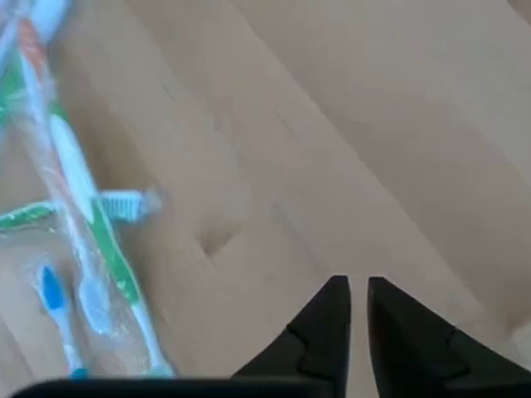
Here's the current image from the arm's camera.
How far must I push the gripper forward so the fingertips line up with the blue toothbrush?
(1) 11cm
(2) 23cm
(3) 48cm
(4) 103cm
1
Is the blue toothbrush to the gripper's left or to its right?
(1) right
(2) left
2
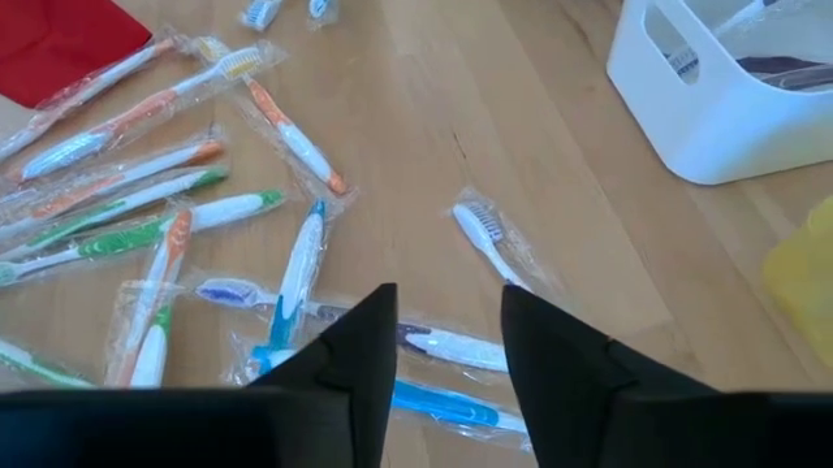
How far must I push the gripper forward so the fingertips line up with the white bin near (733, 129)?
(1) 12cm
(2) 25cm
1
Is the white bin to the gripper's left or to its right?
(1) right
(2) left
1
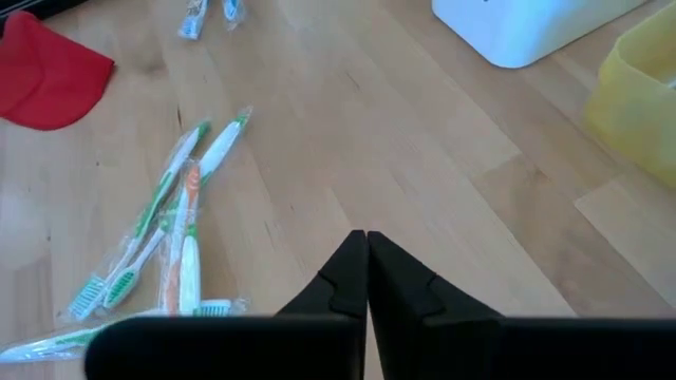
How far must I push the gripper forward so the fingertips line up with the toothbrush near (90, 296)?
(1) 30cm
(2) 11cm
(3) 18cm
(4) 50cm
2
Is the yellow bin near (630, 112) to the gripper's left or to its right?
(1) right
(2) left
1
